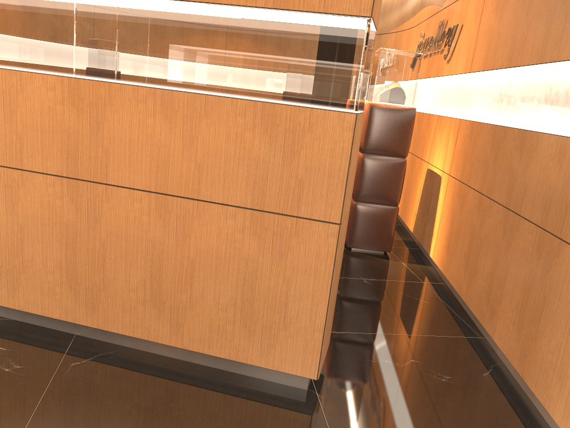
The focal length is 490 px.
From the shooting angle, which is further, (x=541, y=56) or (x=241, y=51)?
(x=541, y=56)

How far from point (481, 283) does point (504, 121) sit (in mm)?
1162

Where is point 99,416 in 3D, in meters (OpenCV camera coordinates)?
(-0.83, 0.91, 2.22)

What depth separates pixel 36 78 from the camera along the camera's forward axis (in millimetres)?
2520

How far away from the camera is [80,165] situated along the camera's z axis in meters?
2.57

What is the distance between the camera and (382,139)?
15.7 ft

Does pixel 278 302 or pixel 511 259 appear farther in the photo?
pixel 511 259

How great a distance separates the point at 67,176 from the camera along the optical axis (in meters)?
2.60

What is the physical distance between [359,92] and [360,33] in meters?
0.25

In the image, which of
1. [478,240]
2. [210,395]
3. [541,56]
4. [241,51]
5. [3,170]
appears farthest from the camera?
[478,240]

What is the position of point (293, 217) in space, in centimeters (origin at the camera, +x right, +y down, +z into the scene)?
(4, 2, 237)

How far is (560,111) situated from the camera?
2.74 meters

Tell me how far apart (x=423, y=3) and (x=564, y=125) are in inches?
180

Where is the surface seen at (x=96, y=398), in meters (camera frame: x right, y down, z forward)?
(-0.90, 0.87, 2.34)

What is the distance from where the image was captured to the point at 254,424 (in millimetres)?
2293

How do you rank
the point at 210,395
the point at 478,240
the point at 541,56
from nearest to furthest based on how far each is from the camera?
the point at 210,395 < the point at 541,56 < the point at 478,240

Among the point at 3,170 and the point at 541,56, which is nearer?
the point at 3,170

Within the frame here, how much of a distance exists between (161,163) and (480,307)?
95.3 inches

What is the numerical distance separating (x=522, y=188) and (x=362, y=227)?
6.79 ft

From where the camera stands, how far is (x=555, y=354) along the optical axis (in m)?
2.48

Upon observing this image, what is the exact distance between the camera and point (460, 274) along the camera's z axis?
397 cm

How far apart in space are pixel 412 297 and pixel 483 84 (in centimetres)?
182

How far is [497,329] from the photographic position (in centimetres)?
317
